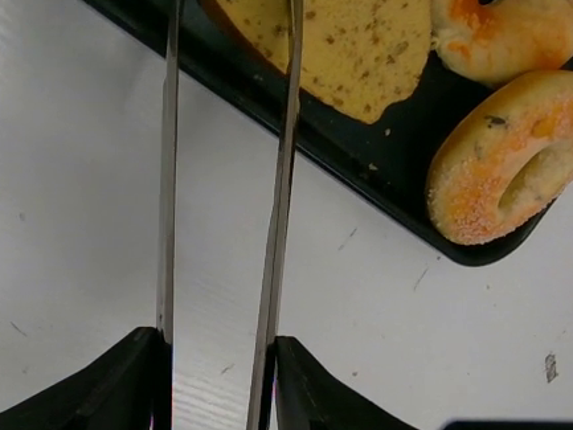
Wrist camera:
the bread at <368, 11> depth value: 22.0 centimeters
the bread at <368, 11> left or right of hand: right
